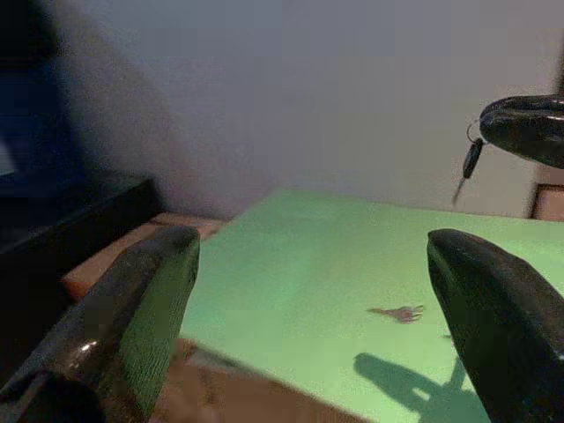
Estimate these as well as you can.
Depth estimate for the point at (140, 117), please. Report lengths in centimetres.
86.6 centimetres from the camera.
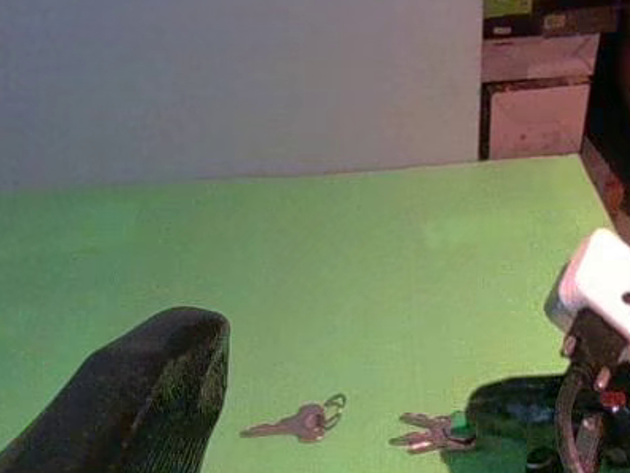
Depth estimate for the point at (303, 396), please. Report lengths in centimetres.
39.9 centimetres from the camera.
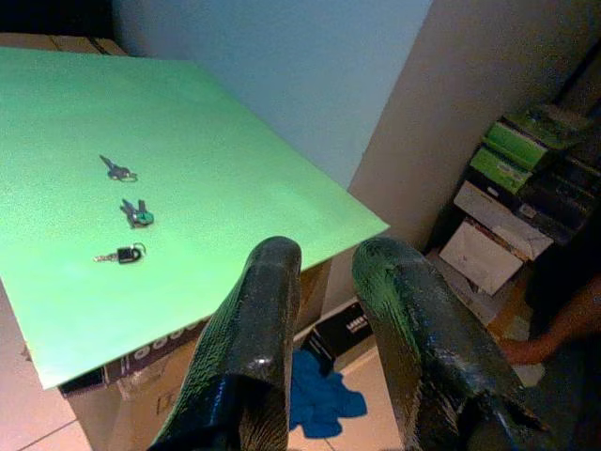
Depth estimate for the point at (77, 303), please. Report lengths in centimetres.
32.8 centimetres from the camera.
